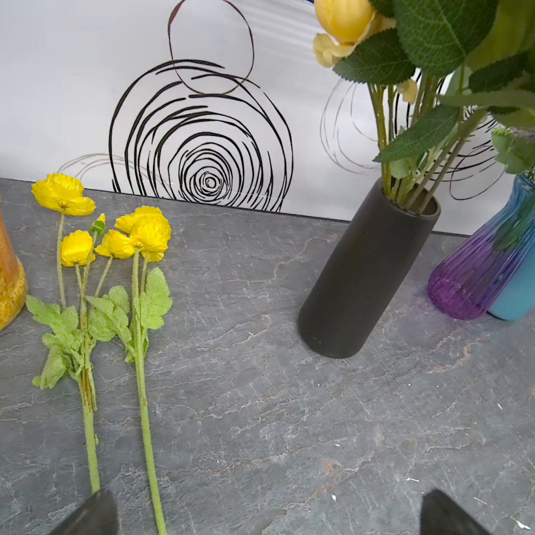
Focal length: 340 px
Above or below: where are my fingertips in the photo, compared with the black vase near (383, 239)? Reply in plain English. In the photo, the fingertips are below the black vase near (383, 239).
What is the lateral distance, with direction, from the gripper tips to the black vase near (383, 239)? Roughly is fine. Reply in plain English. That's 112 millimeters right.
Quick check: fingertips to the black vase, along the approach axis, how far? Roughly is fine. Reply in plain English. About 268 millimeters.
